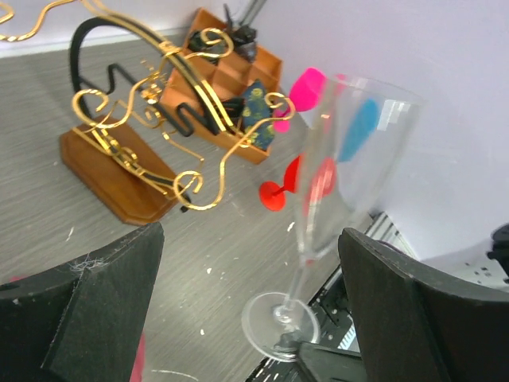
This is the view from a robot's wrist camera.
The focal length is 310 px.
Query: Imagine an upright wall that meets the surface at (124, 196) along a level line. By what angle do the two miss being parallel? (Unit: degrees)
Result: 89 deg
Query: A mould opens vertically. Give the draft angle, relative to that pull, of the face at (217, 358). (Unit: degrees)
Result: 90 deg
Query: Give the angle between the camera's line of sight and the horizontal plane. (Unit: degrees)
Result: 50 deg
